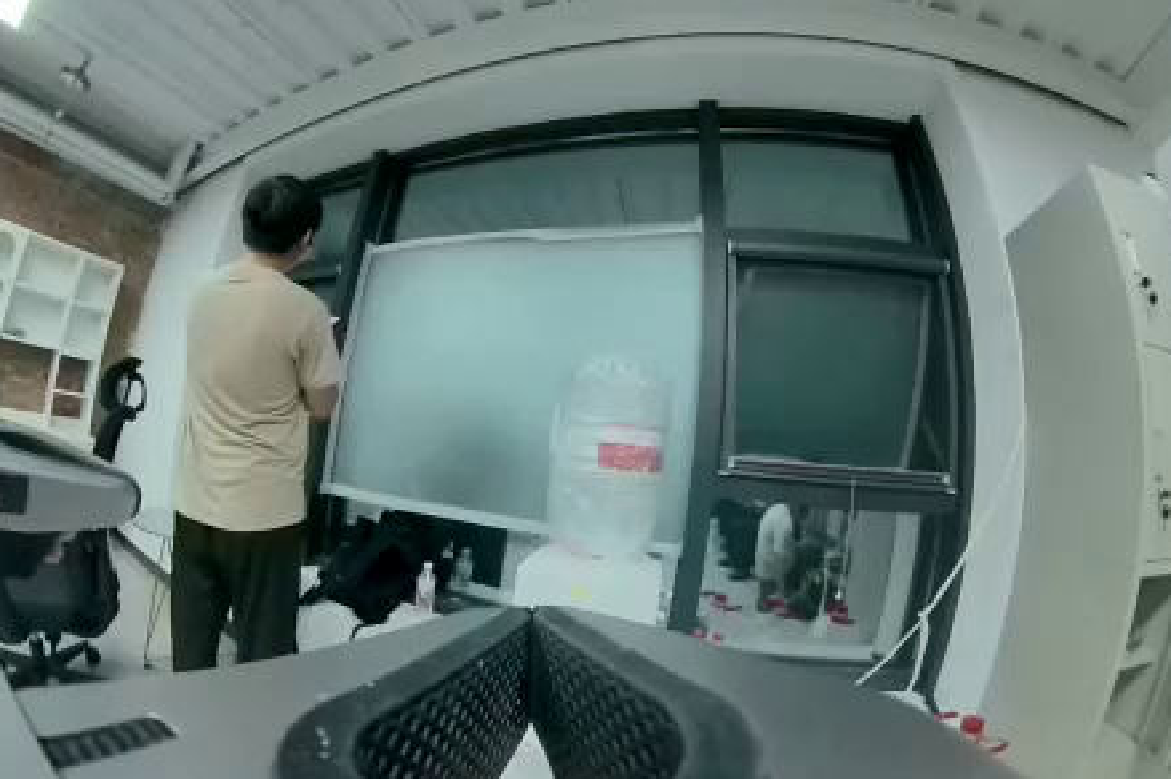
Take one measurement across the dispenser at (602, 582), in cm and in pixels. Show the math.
True size ~ 29.1 cm
Endpoints: (519, 569), (659, 591)
Size in pixels = sqrt((659 - 519)**2 + (591 - 569)**2) = 142 px
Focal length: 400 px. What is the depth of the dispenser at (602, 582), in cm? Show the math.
Distance from the camera = focal length * true size / size in pixels = 400 * 29.1 / 142 = 82.0 cm
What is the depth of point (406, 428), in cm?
176.7
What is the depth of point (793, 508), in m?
1.334
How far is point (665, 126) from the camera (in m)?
1.502
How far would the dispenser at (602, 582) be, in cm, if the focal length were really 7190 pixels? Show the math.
Distance from the camera = focal length * true size / size in pixels = 7190 * 29.1 / 142 = 1473.4 cm
